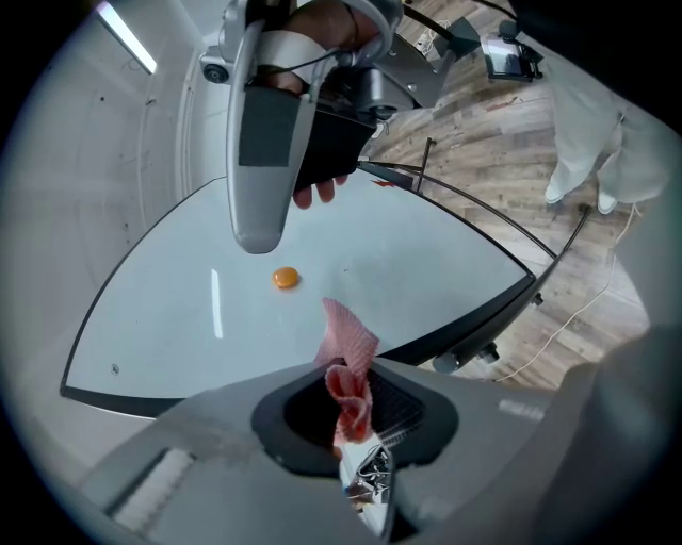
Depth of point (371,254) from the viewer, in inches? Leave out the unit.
8.9
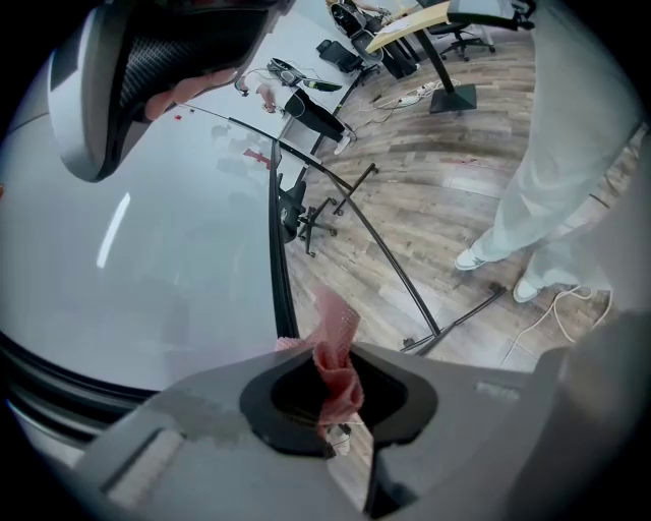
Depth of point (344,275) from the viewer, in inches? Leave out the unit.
49.3
